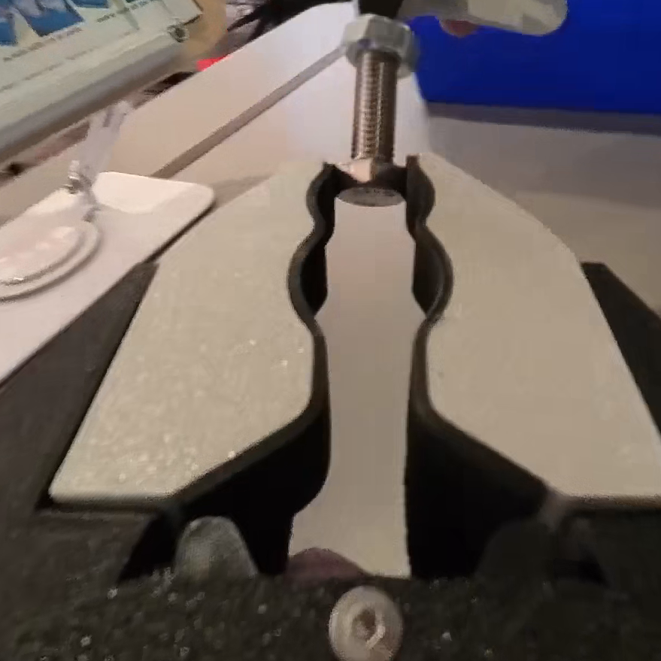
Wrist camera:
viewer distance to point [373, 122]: 4.8 inches
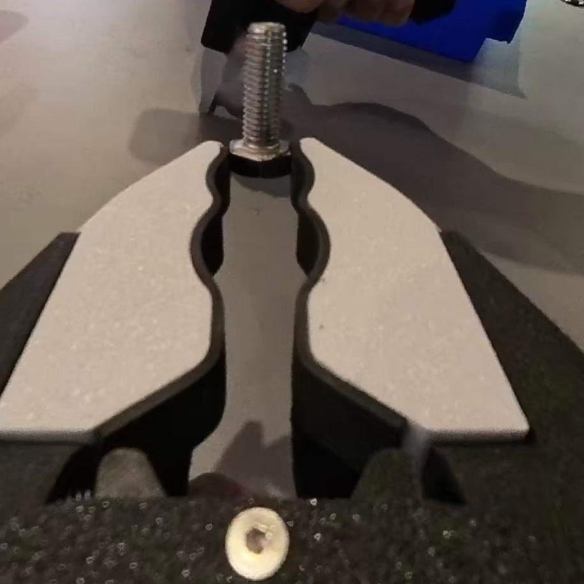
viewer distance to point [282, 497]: 7.3 inches
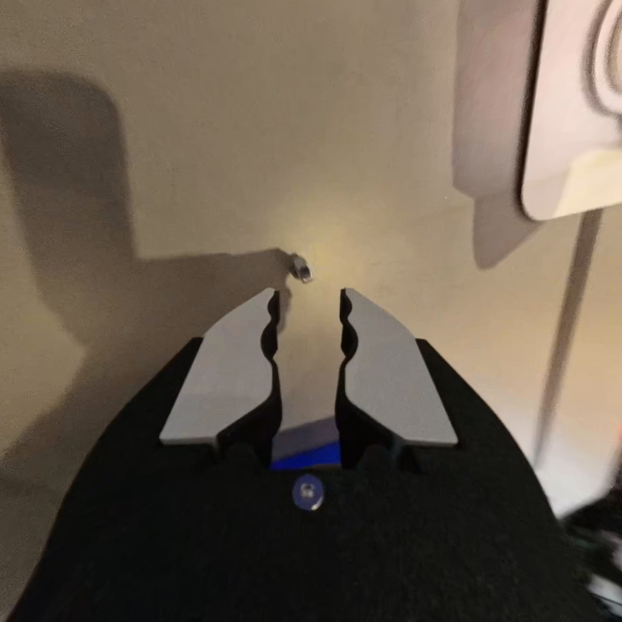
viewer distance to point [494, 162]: 7.8 inches
